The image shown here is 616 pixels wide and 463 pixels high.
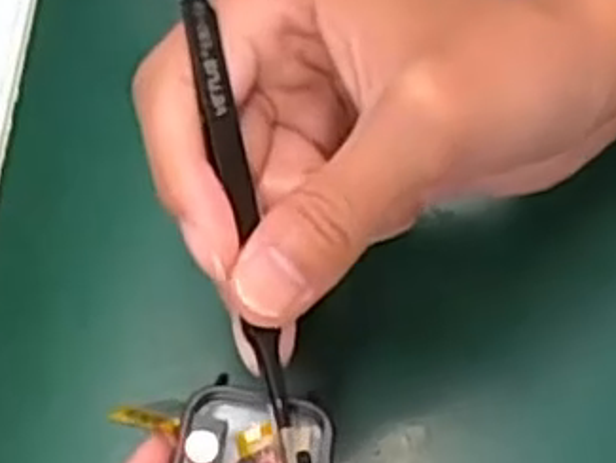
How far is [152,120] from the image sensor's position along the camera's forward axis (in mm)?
271

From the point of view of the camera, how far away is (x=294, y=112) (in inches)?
11.77

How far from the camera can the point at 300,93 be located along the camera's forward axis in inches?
11.68

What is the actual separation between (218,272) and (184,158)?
2.8cm

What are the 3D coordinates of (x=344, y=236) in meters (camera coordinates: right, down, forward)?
(0.009, 0.001, 0.264)

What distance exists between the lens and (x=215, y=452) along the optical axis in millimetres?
274

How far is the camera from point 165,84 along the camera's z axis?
0.894 feet

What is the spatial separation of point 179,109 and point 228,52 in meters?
0.02

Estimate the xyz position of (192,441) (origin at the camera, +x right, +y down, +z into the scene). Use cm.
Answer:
(-2.8, 5.1, 27.5)

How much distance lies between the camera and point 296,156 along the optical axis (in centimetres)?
29.7

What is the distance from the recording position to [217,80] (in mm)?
274

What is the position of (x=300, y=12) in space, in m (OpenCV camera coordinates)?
(-0.001, -0.053, 0.281)

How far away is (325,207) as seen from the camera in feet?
0.86

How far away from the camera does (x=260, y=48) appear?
28.0 centimetres
